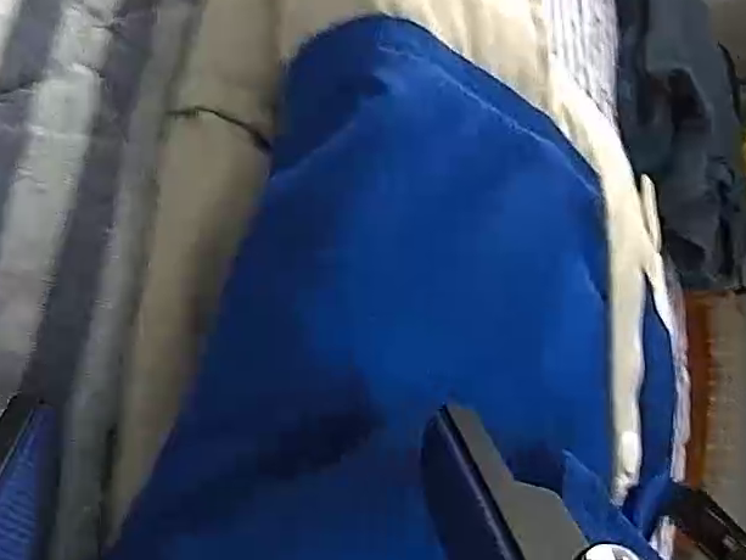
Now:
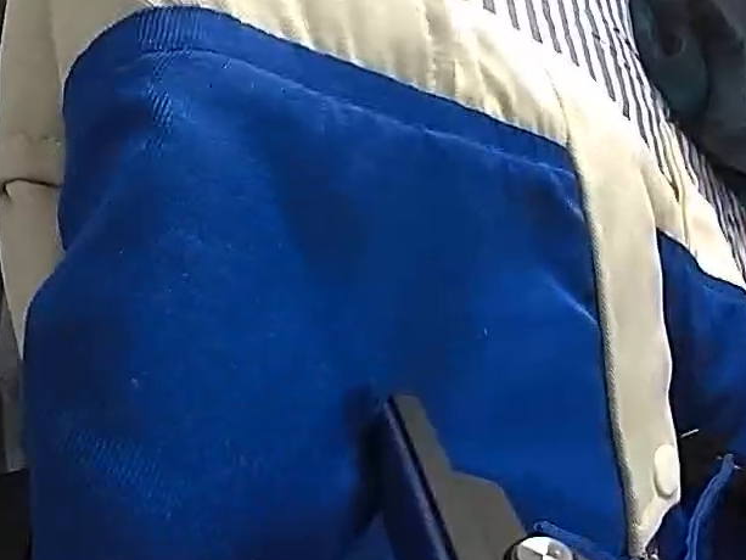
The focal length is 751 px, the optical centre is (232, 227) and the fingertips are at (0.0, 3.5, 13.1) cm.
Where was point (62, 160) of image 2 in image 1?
[267, 107]
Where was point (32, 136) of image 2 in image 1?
[230, 78]
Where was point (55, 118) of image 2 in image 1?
[271, 72]
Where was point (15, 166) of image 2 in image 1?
[208, 98]
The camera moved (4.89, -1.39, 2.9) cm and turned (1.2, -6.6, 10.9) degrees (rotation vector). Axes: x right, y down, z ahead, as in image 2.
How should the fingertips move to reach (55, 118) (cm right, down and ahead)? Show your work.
Same point in image 1: (271, 72)
Lens distortion: small
With the camera's turn undone = (271, 72) rotated by (-1.2, 6.6, -10.9) degrees = (329, 74)
Disparity in x = 329 - 55 = 274 px
Pixels from centre = 329 - 232 = 97 px
Depth = (focal length * move right - pixels from centre * move ahead) / disparity = (751 * 4.89 - 97 * 2.9) / 274 = (3672.39 - 281.3) / 274 = 3391.09 / 274 = 12.4 cm
Right of the camera = (x - centre x) * depth / focal length = (55 - 232) * 12.4 / 751 = -2.9 cm
Down from the camera = (y - centre y) * depth / focal length = (118 - 227) * 12.4 / 751 = -1.8 cm
Offset = (right, down, depth) - fingertips = (-2.9, -1.8, 12.4) - (0.0, 3.5, 13.1) = (-2.9, -5.3, -0.7) cm
Would closing now pinch that exact spot? no
